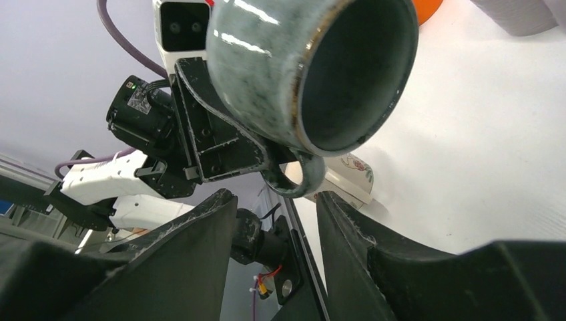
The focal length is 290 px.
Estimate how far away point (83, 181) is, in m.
0.422
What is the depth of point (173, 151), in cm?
32.7
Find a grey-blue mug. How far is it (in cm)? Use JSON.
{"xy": [311, 58], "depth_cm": 10.1}
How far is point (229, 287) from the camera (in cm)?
74.5
